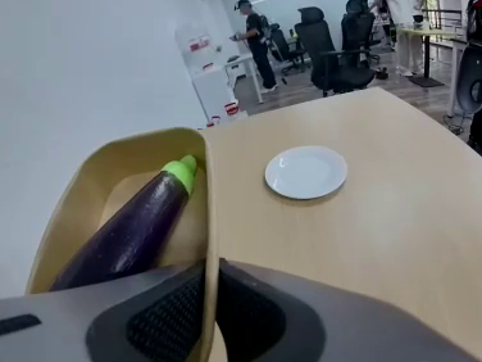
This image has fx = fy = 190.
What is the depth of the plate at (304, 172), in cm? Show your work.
True span ≈ 15.2 cm
Opposite edges: (264, 172), (348, 172)
Span in the image = 348 − 264 = 84 px
Distance from the camera = focal length × true span / span in the image = 190 × 15.2 / 84 = 34.4 cm
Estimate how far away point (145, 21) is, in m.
1.096
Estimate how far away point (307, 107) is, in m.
0.571
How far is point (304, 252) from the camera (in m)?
0.224
